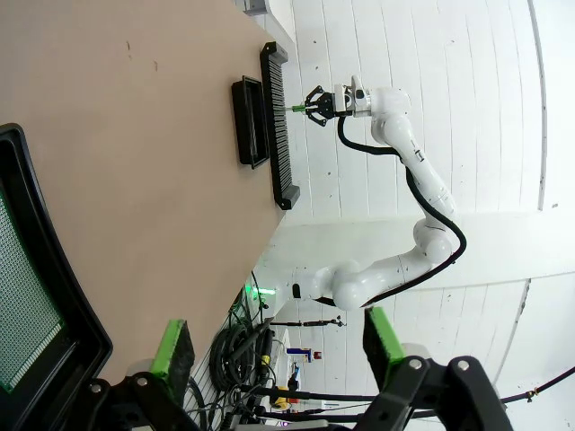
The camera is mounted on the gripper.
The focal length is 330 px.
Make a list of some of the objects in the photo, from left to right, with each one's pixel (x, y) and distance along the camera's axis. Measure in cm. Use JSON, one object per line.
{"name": "black plastic tray", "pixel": [248, 101], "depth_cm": 60.7}
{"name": "black ribbed rack", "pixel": [272, 56], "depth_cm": 82.0}

